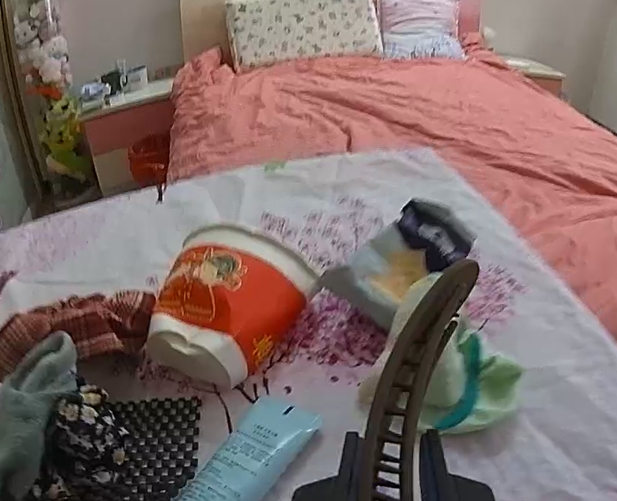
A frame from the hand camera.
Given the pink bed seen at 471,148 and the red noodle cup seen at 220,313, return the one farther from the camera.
Probably the pink bed.
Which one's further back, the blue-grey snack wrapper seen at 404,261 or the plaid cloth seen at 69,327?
The blue-grey snack wrapper is further.
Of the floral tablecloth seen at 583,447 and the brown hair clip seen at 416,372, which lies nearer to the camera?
The closer one is the brown hair clip.
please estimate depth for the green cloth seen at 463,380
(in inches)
8.0 in from the camera.
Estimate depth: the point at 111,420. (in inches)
Looks like 7.1 in.
